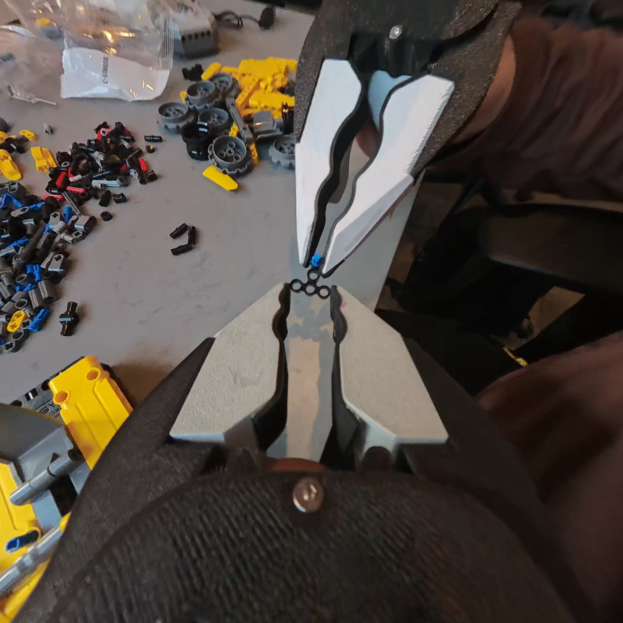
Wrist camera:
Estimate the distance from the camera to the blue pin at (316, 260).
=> Approx. 14.7 cm.
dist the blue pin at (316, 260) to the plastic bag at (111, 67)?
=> Approx. 34.7 cm.
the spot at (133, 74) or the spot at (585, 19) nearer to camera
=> The spot at (133, 74).
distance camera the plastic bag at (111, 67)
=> Approx. 28.1 cm.
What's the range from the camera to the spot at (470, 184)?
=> Approx. 99.0 cm.
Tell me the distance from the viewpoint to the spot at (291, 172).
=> Approx. 25.8 cm.
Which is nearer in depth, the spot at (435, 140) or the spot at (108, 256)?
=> The spot at (435, 140).
